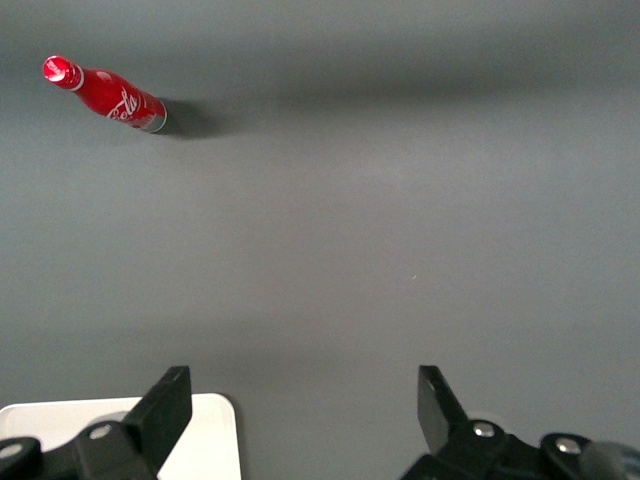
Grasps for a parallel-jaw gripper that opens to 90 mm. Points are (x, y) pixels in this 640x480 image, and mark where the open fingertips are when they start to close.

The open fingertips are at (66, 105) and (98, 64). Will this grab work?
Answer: Yes

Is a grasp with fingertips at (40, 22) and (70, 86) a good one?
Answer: No

